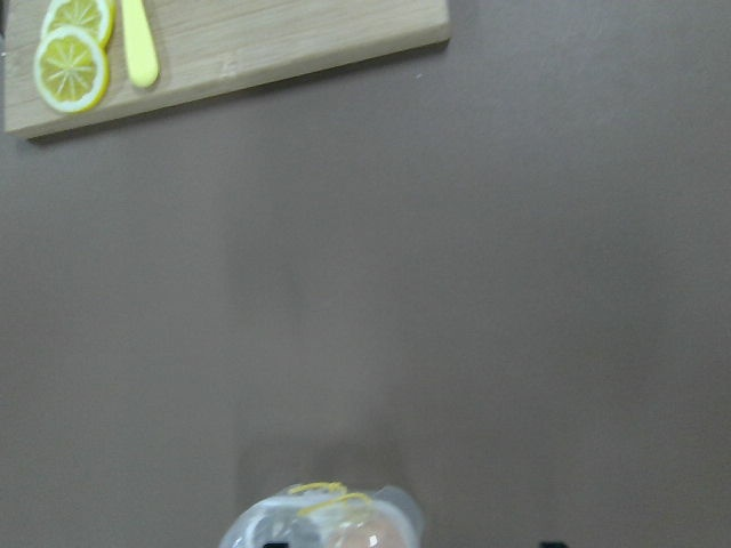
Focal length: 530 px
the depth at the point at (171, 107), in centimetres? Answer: 37.6 cm
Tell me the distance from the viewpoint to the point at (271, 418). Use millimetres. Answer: 335 mm
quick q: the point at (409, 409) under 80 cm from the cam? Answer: Yes
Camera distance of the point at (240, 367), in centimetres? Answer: 34.4 cm
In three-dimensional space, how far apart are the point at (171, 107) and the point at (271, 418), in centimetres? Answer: 22.8 cm
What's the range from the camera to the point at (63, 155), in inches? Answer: 15.6 in
